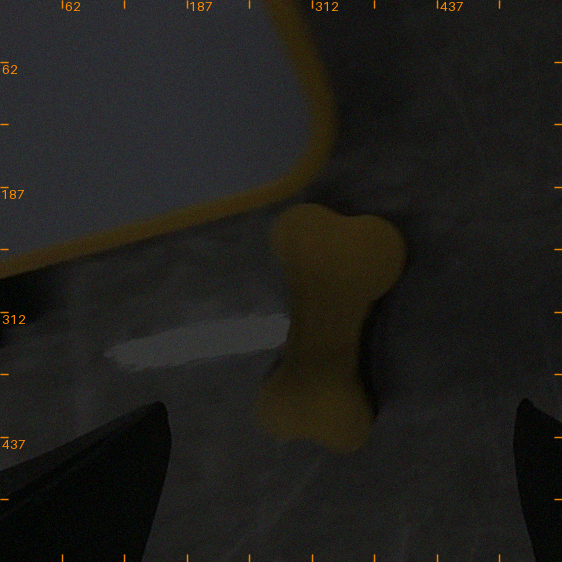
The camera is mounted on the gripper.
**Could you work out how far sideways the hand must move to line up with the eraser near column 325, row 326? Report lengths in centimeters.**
0.5 cm left

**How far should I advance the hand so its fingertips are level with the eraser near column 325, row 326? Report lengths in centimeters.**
around 3.5 cm

